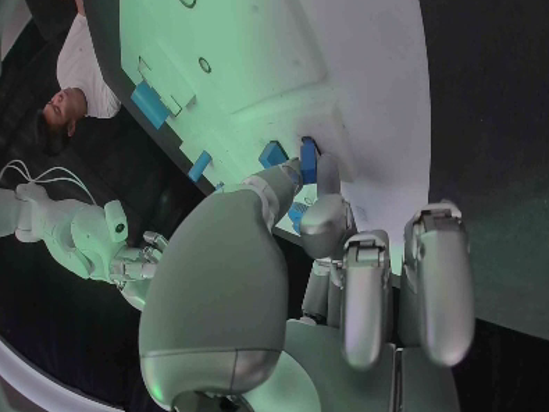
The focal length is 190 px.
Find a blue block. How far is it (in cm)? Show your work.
Position in the image: (271, 156)
Edge pixels: (259, 161), (282, 149)
Size in the image = √((282 − 259)² + (161 − 149)²) = 26 px
Physical size ≈ 2.1 cm
Depth = focal length × physical size ÷ size in the image = 190 × 2.1 ÷ 26 = 15.3 cm
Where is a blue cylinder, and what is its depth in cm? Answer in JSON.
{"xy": [205, 157], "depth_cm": 24.8}
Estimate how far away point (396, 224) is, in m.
0.16
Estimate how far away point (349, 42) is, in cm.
7.3
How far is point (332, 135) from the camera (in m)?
0.11
